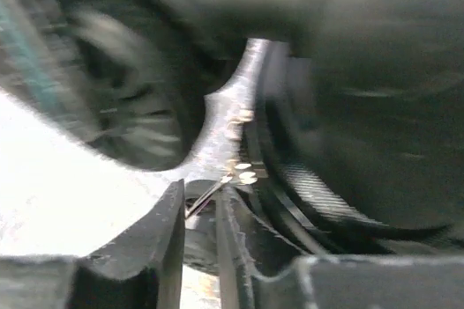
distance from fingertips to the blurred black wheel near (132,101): 2.9 inches
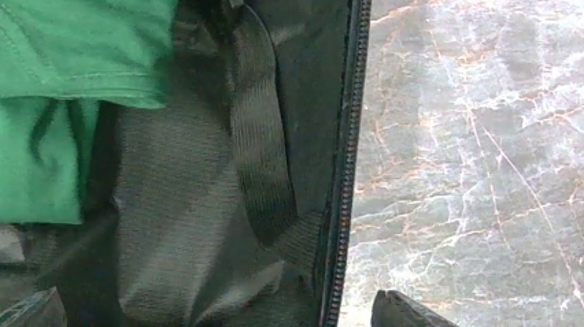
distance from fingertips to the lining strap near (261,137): 4.8 inches
